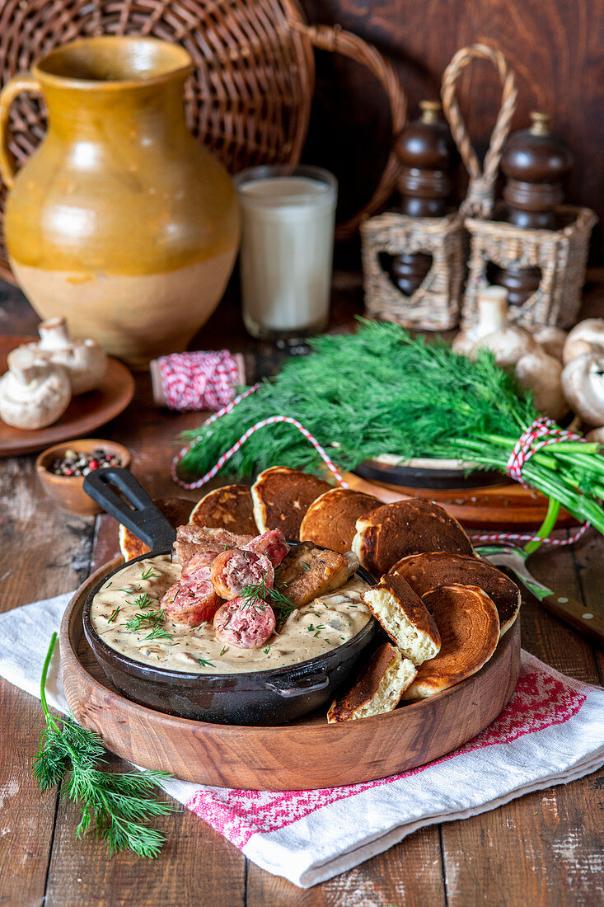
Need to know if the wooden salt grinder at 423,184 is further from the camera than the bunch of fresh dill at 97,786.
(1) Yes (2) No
(1)
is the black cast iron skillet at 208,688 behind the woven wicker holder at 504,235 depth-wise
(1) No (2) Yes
(1)
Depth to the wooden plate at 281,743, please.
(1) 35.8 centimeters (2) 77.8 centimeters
(2)
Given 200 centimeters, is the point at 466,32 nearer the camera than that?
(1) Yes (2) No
(1)
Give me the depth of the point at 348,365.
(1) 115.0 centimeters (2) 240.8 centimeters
(1)
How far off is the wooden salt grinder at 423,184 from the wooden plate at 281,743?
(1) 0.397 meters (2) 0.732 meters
(2)
